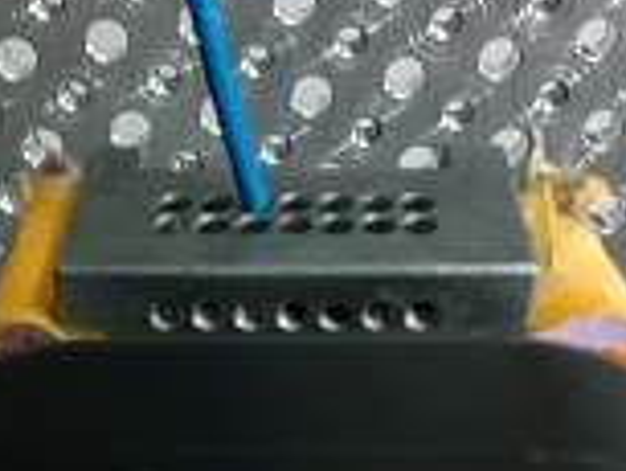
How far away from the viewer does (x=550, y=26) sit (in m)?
0.262

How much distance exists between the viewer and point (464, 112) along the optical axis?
0.892 feet

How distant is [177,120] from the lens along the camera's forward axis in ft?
0.877

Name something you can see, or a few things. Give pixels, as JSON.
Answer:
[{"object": "dark perforated connector", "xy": [292, 227]}, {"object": "blue cable", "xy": [206, 10]}]

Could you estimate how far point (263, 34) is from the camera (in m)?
0.260

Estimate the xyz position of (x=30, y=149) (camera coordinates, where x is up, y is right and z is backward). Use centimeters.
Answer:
(1.9, -6.2, -27.0)

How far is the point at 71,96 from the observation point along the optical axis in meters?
0.266

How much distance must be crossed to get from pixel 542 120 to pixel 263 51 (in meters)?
0.062

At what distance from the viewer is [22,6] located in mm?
256

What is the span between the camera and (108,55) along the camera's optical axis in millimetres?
262

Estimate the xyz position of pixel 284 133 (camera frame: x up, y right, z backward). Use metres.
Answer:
(0.022, -0.006, -0.270)

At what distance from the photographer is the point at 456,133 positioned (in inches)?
10.67

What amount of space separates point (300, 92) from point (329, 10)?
19mm
